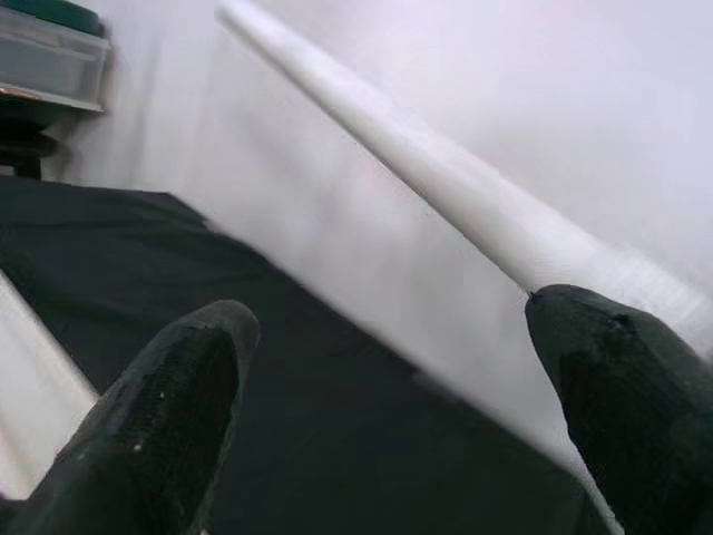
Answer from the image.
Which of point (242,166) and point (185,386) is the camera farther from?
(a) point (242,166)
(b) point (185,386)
a

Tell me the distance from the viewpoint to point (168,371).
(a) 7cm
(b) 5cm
a

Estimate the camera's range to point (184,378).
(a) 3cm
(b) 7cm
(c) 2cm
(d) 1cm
b

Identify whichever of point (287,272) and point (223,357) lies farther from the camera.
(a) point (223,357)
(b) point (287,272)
b

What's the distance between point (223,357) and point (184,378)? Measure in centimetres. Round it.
1cm

